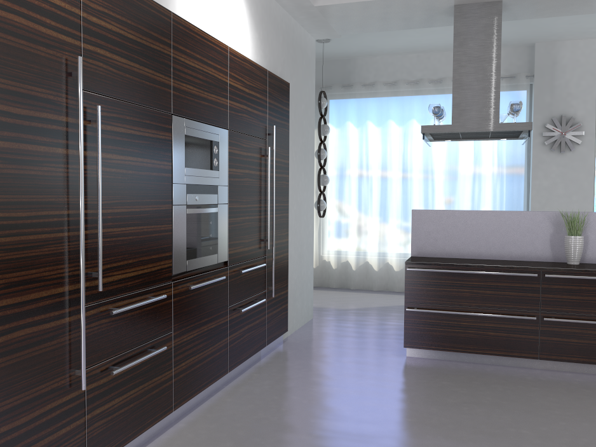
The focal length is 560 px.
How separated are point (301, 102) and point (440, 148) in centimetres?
294

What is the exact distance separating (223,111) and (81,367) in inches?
82.7

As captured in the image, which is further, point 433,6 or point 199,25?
point 433,6

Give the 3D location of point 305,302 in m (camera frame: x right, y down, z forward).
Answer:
(0.09, 0.88, 6.29)

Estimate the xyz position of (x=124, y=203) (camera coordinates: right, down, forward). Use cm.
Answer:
(-90, -10, 290)

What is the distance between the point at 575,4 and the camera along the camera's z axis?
5.23 meters

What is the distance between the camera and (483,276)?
4757 mm

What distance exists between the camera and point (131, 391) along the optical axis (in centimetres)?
299

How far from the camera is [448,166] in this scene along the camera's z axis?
8.06 meters

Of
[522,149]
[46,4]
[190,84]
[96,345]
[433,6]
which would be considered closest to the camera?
[46,4]

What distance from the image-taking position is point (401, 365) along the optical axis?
4752 millimetres

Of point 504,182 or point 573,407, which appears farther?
point 504,182

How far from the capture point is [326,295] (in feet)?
26.6

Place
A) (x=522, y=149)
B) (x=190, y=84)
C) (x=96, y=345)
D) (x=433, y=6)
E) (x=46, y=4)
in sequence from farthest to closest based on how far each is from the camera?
(x=522, y=149)
(x=433, y=6)
(x=190, y=84)
(x=96, y=345)
(x=46, y=4)

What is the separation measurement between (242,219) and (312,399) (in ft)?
4.73

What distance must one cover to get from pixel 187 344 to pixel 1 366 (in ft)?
4.92

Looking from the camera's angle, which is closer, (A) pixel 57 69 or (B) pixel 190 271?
(A) pixel 57 69

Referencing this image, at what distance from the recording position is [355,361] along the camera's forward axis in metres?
4.87

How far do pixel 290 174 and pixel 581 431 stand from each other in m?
3.36

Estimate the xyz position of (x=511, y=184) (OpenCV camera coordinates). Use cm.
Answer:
(296, -54, 785)

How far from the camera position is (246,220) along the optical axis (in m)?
4.45

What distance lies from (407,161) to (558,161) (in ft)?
6.58

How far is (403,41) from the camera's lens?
7.58 metres
